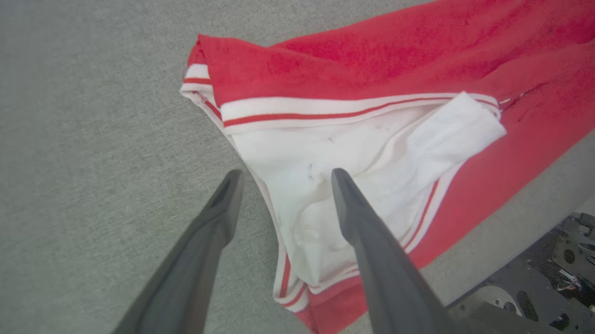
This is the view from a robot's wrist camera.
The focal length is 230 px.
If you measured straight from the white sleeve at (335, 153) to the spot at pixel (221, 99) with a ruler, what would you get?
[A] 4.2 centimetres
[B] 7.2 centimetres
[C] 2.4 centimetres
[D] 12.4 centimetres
B
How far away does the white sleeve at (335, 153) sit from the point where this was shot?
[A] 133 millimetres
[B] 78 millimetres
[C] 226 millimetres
A
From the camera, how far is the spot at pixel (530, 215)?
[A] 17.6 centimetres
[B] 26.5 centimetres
A
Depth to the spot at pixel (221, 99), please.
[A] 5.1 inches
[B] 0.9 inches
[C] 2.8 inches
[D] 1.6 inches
A
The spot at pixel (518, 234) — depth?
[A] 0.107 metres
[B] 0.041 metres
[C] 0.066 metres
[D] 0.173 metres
D
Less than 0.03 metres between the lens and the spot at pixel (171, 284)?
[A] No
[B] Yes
A
